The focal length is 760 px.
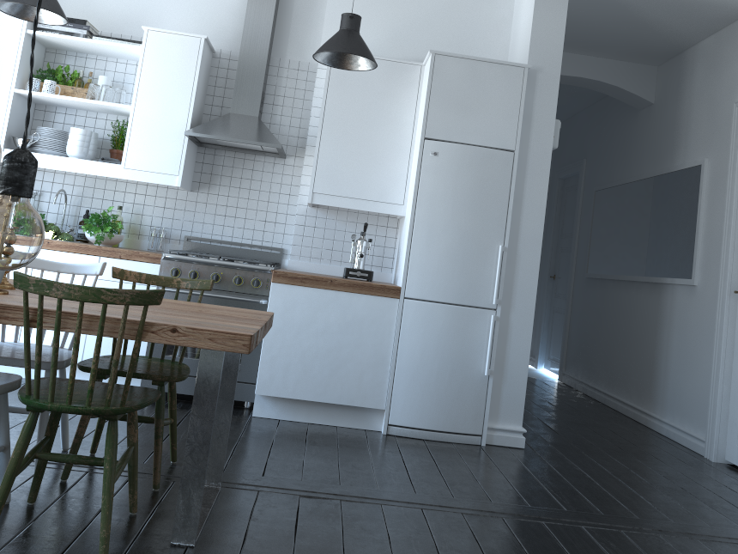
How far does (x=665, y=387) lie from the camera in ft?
19.5

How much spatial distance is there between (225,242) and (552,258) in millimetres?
5084

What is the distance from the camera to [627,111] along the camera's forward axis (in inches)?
285

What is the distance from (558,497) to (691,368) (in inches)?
91.1

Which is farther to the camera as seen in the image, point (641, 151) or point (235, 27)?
point (641, 151)

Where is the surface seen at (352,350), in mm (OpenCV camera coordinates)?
(-100, 437, 4646)

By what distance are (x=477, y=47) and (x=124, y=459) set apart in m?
3.86

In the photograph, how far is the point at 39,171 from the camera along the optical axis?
533 centimetres

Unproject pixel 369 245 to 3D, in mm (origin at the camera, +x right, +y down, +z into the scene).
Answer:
(3, -214, 5061)

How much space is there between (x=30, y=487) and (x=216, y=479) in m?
0.69

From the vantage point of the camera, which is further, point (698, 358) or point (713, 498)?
point (698, 358)

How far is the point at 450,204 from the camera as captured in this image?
15.2ft

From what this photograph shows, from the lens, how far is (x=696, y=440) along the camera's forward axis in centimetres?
540

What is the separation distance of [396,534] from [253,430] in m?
1.54

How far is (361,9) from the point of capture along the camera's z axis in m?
5.29

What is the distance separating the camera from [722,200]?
5284 mm

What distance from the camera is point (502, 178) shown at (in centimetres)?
466

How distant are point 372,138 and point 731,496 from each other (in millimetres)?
2948

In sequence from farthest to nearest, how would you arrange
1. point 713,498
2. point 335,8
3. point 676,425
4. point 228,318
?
point 676,425, point 335,8, point 713,498, point 228,318

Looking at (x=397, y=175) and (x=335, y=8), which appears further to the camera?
(x=335, y=8)

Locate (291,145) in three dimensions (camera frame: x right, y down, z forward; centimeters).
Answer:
(-56, -95, 543)

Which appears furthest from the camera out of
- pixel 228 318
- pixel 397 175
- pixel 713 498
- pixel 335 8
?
pixel 335 8

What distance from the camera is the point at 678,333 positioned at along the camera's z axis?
580cm
